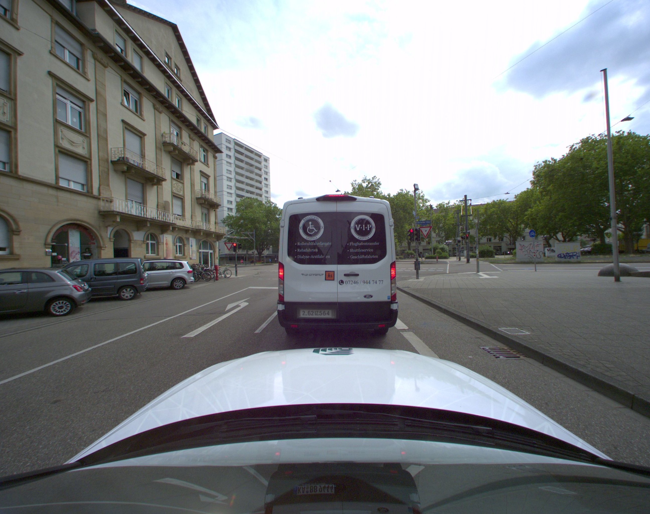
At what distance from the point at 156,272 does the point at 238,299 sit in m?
6.52

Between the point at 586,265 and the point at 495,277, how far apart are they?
12.7 metres

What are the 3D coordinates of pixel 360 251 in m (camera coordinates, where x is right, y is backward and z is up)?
(0.50, -3.92, 0.07)

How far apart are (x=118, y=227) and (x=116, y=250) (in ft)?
6.80

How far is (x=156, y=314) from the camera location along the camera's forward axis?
7553mm

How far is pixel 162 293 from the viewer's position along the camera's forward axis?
479 inches

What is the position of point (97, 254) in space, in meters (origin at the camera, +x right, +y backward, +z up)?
(-14.66, -15.38, 0.05)

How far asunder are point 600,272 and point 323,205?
15.2 meters

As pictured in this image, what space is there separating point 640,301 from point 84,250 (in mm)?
25775

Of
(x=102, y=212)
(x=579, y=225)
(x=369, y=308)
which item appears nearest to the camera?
(x=369, y=308)

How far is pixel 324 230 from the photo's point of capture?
4025 mm

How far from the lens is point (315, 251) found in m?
3.91

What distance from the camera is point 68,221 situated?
13515 millimetres

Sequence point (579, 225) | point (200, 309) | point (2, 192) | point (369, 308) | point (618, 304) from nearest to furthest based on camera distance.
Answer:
point (369, 308) < point (618, 304) < point (200, 309) < point (2, 192) < point (579, 225)

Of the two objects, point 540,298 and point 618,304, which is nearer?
point 618,304

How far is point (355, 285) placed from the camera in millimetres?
3897

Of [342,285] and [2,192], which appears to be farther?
[2,192]

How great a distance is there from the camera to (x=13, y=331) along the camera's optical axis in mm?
6112

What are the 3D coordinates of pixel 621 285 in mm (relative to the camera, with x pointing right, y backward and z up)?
(9459, -7878, -967)

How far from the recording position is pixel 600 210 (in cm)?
4510

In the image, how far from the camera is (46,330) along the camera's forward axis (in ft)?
20.4

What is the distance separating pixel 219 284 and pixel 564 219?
55.1 meters
